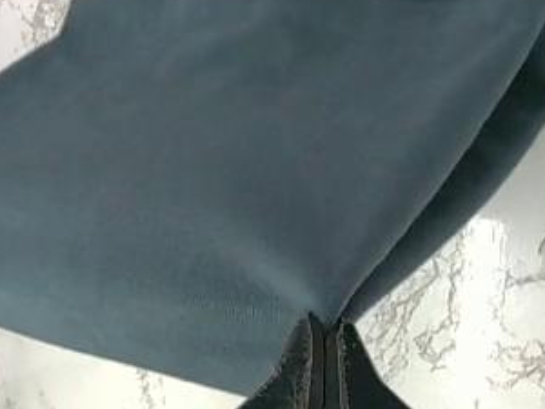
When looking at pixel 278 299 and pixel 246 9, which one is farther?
pixel 246 9

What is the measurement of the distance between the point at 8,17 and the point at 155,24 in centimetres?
16.6

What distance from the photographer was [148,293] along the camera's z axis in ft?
0.590

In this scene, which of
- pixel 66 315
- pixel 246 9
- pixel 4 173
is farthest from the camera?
pixel 246 9

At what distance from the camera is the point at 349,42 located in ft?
0.904

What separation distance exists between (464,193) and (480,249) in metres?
0.046

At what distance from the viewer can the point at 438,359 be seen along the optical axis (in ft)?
1.000

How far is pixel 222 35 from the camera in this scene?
31.0cm

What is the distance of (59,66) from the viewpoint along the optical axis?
33.8 centimetres

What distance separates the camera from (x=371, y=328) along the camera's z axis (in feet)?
1.062

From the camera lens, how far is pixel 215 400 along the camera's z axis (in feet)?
1.286

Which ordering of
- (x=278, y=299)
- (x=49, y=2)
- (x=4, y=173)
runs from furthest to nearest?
1. (x=49, y=2)
2. (x=4, y=173)
3. (x=278, y=299)

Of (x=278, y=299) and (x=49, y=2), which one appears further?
(x=49, y=2)

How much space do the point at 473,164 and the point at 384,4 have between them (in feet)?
0.247

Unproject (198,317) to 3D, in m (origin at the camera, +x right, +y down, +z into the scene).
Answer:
(-0.017, 0.027, 0.170)

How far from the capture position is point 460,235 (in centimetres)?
29.1

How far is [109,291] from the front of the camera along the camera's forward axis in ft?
0.618

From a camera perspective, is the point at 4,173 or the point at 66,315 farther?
the point at 4,173

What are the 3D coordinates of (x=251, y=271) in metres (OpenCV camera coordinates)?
(-0.005, 0.015, 0.162)

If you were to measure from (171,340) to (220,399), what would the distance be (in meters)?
0.224

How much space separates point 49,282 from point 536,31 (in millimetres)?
178

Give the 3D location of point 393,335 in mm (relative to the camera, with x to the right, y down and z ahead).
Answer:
(55, 59, 317)

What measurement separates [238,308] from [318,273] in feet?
0.074
